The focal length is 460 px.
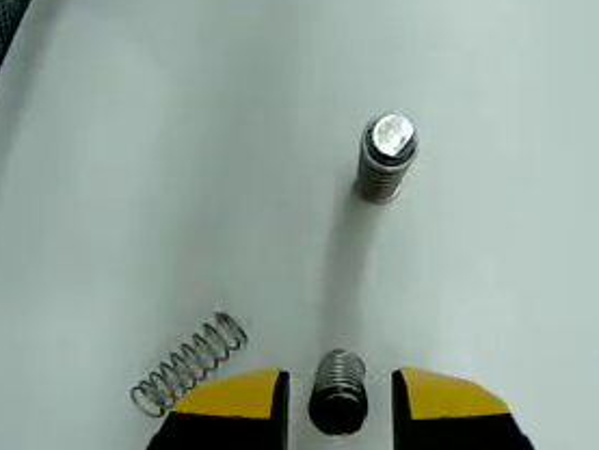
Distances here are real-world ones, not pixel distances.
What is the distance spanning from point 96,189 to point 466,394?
0.167 metres

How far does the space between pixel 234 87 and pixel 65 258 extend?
10.8 cm

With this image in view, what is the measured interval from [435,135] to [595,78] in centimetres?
8.7

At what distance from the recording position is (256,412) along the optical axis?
0.090 meters

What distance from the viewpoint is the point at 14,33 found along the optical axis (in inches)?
8.99

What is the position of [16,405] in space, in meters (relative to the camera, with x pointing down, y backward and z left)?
(0.093, -0.180, 0.139)

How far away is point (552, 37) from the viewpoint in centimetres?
17.6

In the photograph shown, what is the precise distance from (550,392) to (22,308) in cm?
23.4

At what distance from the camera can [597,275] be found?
16.2 cm

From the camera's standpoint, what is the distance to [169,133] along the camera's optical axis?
0.188m

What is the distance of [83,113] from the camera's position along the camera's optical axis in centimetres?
19.3

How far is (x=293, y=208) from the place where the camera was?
0.586ft

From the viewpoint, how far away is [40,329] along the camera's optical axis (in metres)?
0.183

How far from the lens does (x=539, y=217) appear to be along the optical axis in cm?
16.8

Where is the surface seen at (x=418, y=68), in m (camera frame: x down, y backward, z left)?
(-0.066, -0.180, -0.050)

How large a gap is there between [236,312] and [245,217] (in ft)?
0.124

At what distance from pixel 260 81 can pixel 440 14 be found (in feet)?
0.285

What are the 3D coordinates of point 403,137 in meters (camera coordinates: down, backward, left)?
(-0.023, -0.117, -0.027)
